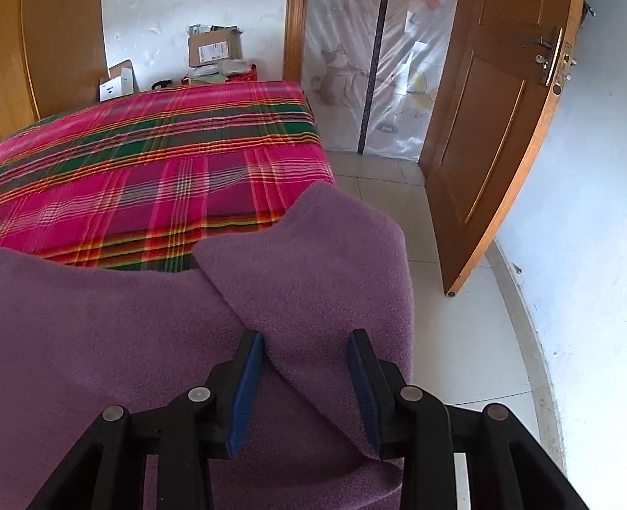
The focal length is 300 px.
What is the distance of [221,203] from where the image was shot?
20.6 cm

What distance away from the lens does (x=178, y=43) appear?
3.326 ft

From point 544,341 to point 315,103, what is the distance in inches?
63.63

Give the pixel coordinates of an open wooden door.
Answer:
(501, 115)

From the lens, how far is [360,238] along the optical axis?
0.541ft

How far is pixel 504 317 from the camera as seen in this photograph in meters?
0.999

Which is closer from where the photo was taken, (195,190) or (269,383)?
(269,383)

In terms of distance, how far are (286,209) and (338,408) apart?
14.1 cm

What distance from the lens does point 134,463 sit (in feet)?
0.174

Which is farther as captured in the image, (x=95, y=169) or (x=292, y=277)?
(x=95, y=169)

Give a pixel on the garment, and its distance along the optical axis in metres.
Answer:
[323,269], 0.149 metres

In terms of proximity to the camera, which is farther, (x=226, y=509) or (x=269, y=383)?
(x=269, y=383)

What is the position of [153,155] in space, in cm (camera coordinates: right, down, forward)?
(-16.3, -10.3, 25.9)

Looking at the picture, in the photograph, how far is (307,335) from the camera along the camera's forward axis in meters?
0.121

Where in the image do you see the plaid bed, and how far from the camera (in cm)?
[155, 163], 24.7 cm

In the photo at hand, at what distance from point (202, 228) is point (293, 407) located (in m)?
0.132

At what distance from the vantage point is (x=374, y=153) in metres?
1.777

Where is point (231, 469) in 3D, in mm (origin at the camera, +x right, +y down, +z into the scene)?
(-30, 80, 85)

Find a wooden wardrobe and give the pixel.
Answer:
[11,43]

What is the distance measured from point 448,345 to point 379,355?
37.36 inches

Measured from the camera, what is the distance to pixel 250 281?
139 millimetres
